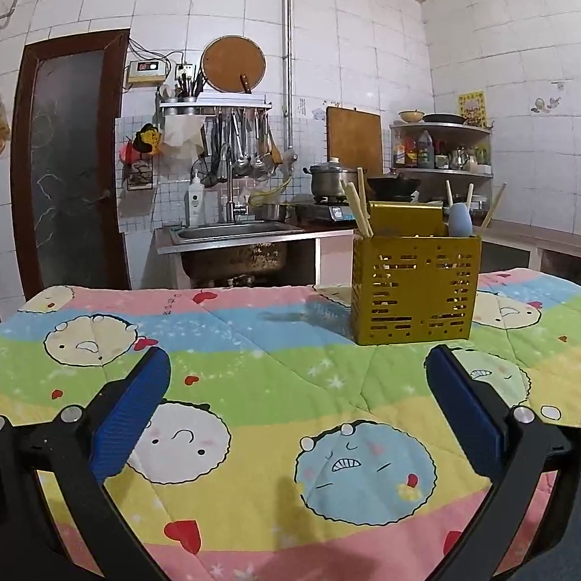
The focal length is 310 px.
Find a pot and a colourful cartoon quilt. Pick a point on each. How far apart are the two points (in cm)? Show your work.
Pot: at (328, 178), depth: about 145.5 cm
Colourful cartoon quilt: at (300, 461), depth: about 18.6 cm
Difference across the image: about 56.0 cm
Depth difference = 145.5 - 18.6 = 126.9 cm
Straight-line distance = sqrt(difference across the image^2 + depth difference^2) = sqrt(56.0^2 + 126.9^2) = 138.7 cm
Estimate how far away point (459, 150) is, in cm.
179.9
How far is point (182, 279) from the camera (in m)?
1.242
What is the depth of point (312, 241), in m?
1.257
